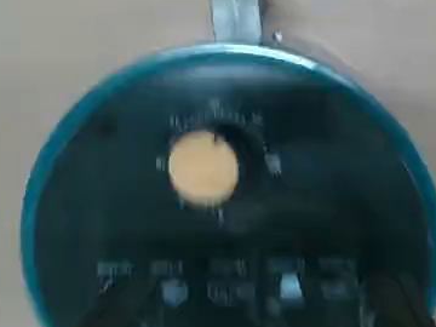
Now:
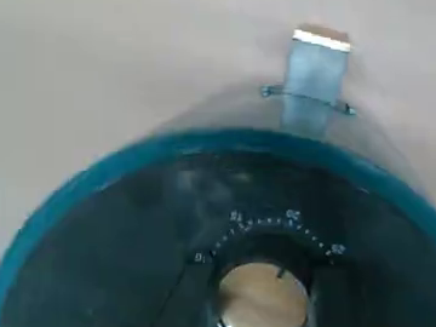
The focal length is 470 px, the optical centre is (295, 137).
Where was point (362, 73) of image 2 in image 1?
[300, 13]
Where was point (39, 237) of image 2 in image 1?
[43, 187]
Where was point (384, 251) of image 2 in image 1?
[291, 106]
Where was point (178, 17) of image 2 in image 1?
[129, 23]
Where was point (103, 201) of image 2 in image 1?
[78, 143]
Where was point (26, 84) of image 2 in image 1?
[27, 125]
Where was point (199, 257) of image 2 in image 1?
[159, 159]
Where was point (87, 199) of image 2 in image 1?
[66, 146]
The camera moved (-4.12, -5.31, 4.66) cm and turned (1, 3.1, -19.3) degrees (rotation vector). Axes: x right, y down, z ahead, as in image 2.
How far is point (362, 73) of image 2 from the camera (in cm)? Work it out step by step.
In image 1: (300, 13)
Lens distortion: small
Without the rotation = (300, 13) rotated by (-1, -3.1, 19.3) degrees = (314, 26)
Parallax in x = 314 - 362 = -48 px
Pixels from centre = 314 - 295 = 19 px
Depth = (focal length · move right - pixels from centre · move ahead) / parallax = (470 · (-4.12) - 19 · 4.66) / (-48) = (-1936.4 - 88.54) / (-48) = -2024.94 / (-48) = 42.2 cm
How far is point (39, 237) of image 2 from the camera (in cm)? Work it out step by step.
In image 1: (43, 187)
Lens distortion: small
Without the rotation = (43, 187) rotated by (-1, -3.1, 19.3) degrees = (6, 104)
Parallax in y = 104 - 237 = -133 px
Pixels from centre = 104 - 137 = -33 px
Depth = (focal length · move down - pixels from centre · move ahead) / parallax = (470 · (-5.31) - (-33) · 4.66) / (-133) = (-2495.7 - (-153.78)) / (-133) = -2341.92 / (-133) = 17.6 cm
